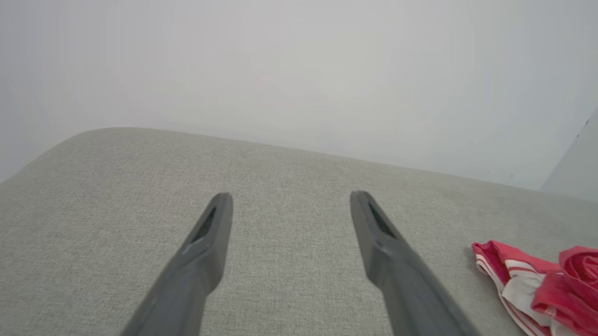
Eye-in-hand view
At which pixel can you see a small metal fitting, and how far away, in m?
no small metal fitting in view
How far does the surface at (x=477, y=234) lie from the point of view of this shot, in m?
0.313 m
What is the Euclidean distance between the surface at (x=96, y=246) and the surface at (x=391, y=44), in m?
0.551 m
